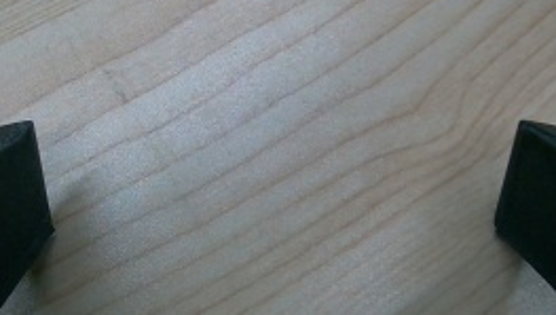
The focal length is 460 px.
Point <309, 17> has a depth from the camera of 12 cm.
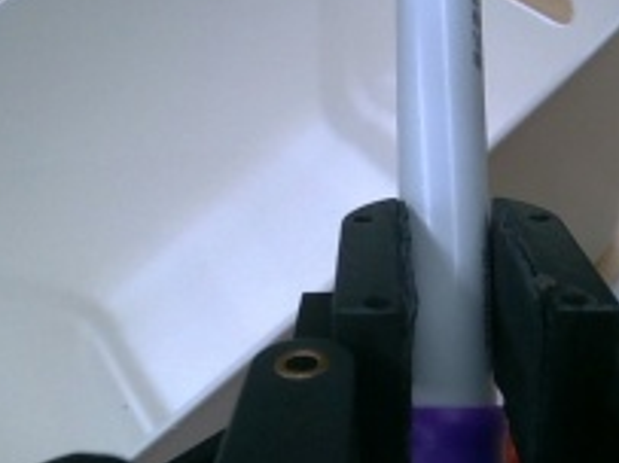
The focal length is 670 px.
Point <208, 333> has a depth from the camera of 32 cm.
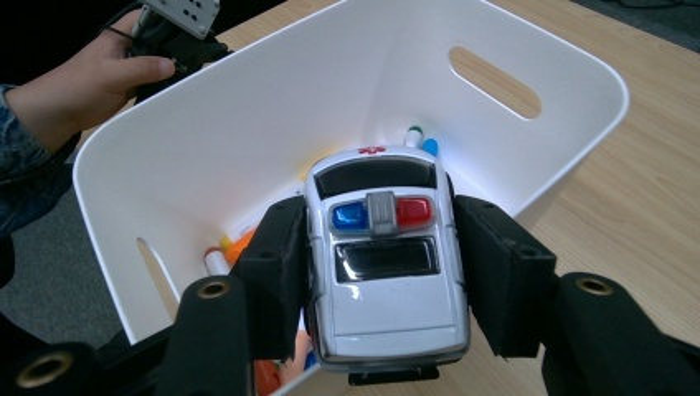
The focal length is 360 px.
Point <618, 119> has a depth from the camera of 17 cm.
